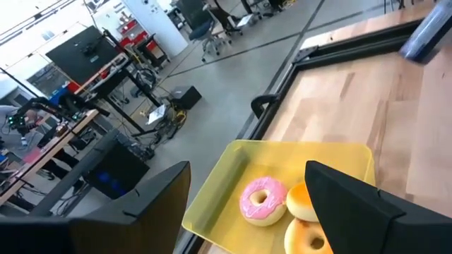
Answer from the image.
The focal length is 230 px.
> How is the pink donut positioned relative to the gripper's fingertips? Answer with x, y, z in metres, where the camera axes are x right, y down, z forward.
[0.048, 0.096, 0.270]
